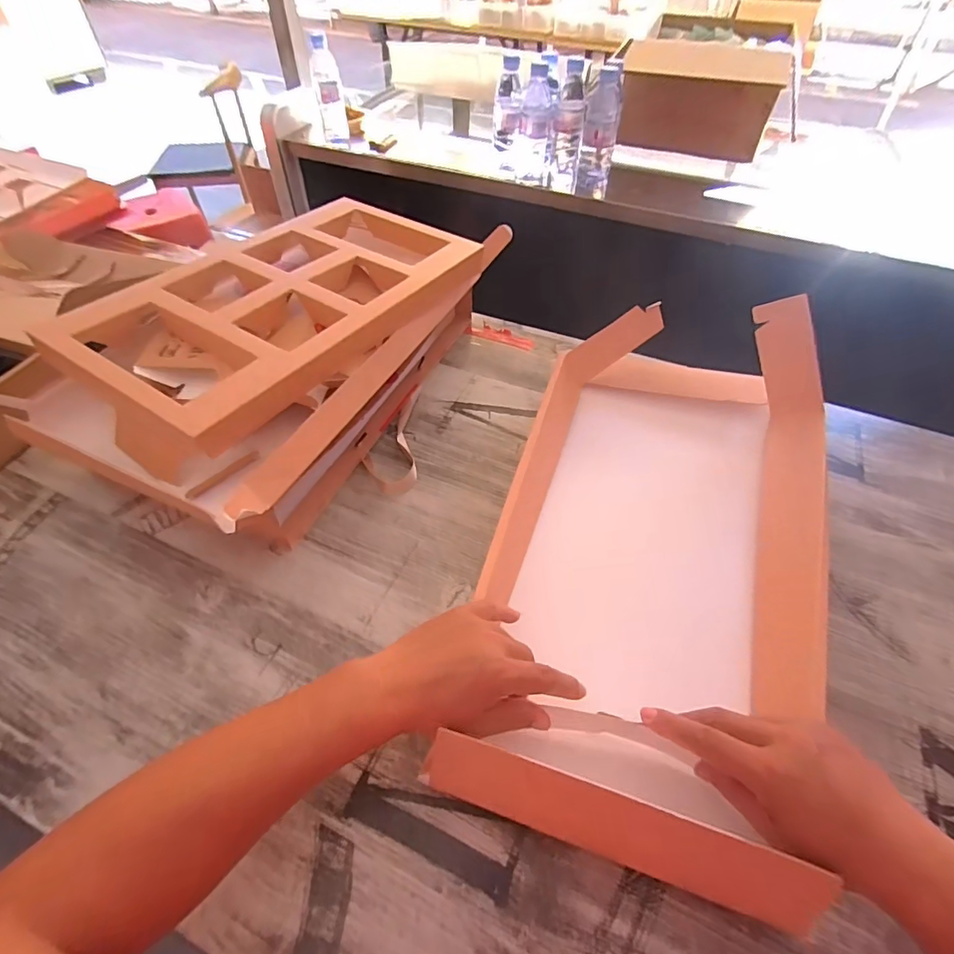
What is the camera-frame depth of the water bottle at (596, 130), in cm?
93.3
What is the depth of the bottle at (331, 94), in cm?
106.5
